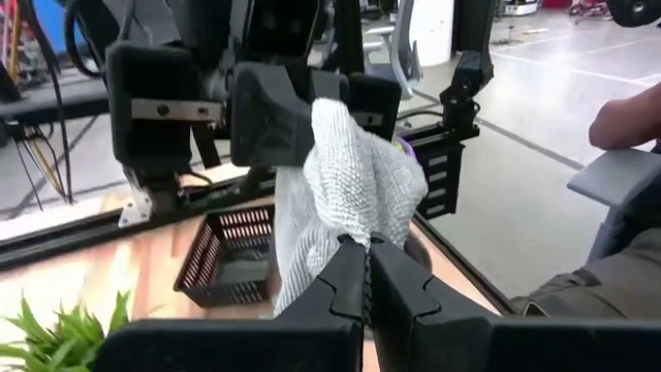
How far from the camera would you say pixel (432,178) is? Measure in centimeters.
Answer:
72 centimeters.
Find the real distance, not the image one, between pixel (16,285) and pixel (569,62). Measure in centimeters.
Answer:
492 centimeters.
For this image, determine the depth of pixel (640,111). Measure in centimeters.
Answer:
66 centimeters.
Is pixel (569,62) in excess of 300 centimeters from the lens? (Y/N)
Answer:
Y.
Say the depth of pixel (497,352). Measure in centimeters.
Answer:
4 centimeters.
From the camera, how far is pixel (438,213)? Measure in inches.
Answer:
31 inches.
